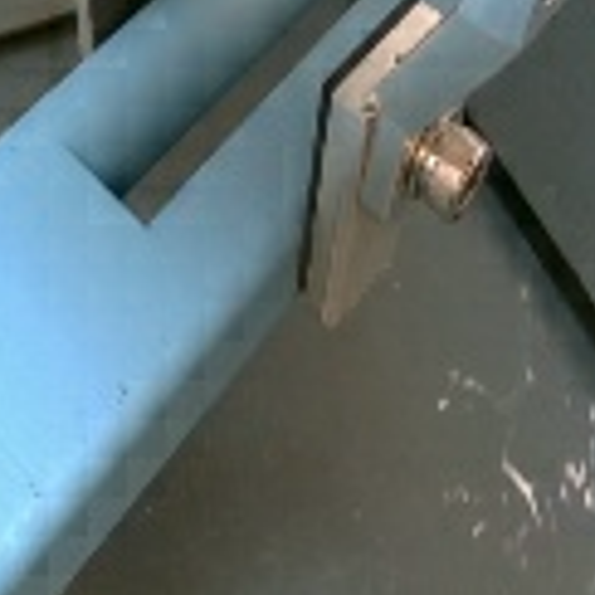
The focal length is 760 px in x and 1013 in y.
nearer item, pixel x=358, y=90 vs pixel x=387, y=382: pixel x=358, y=90
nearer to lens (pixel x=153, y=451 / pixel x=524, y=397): pixel x=153, y=451
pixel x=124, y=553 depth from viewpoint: 0.179 meters
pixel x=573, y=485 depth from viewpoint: 0.206 meters
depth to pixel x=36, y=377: 0.110 meters
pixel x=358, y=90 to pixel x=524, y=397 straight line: 0.125 meters
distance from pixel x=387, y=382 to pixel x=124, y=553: 0.079 meters
